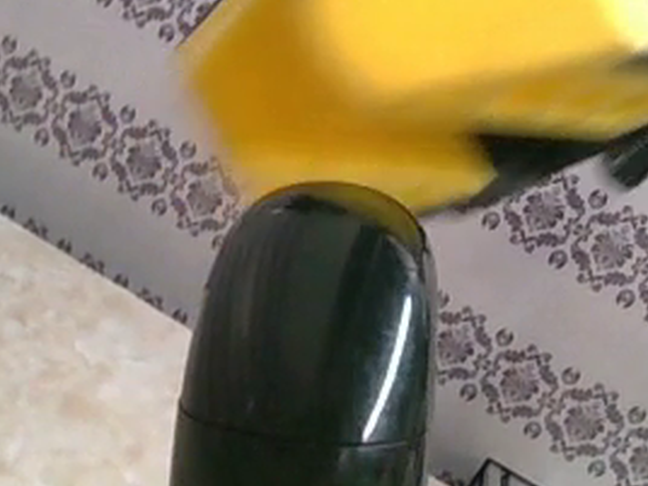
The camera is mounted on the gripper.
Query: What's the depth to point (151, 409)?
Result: 24.4 in
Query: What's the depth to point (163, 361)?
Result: 26.7 in
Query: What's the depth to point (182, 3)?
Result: 29.6 in
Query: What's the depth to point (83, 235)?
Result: 32.2 in
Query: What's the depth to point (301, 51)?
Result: 5.6 in
